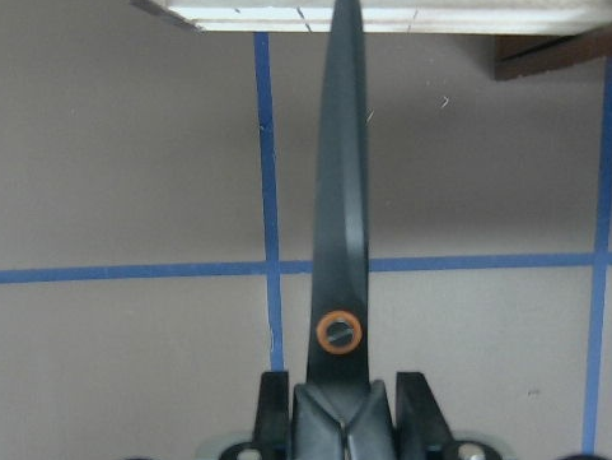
The scene depth at the point at (321, 222) is 14.3 cm.
Looking through the camera, the point at (17, 24) is about 40.0 cm away.
The depth gap between the point at (365, 261) and the farther point at (107, 121) is 26.5 cm.
